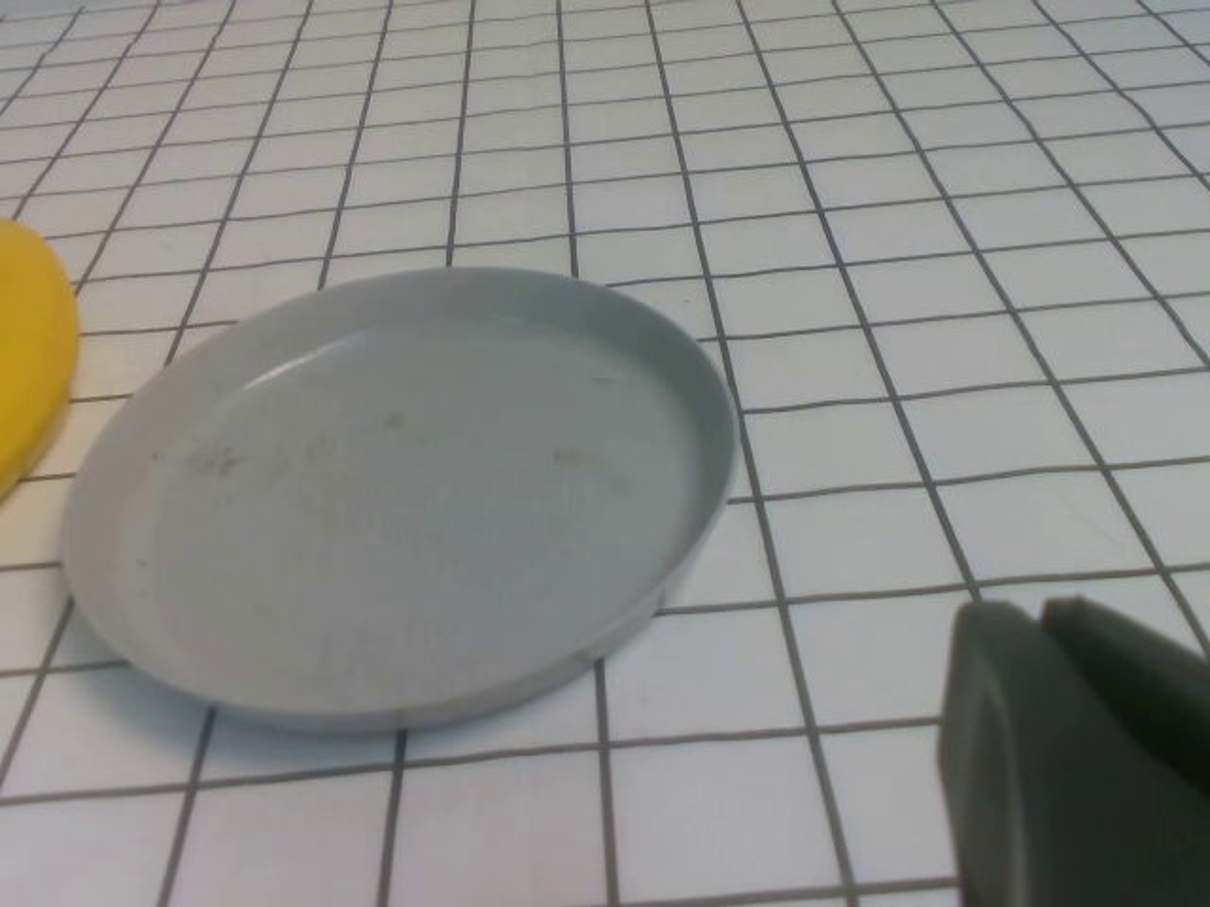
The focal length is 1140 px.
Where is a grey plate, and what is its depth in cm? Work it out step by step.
Position in the image: (399, 492)
Edge pixels: (65, 569), (737, 435)
Apparent size = √((737 − 65)² + (569 − 435)²) = 685 px
True size ≈ 18.4 cm
Distance from the camera = focal length × true size ÷ apparent size = 1140 × 18.4 ÷ 685 = 30.6 cm
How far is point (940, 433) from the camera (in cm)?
33.6
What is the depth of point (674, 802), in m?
0.25
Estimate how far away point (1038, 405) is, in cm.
34.1
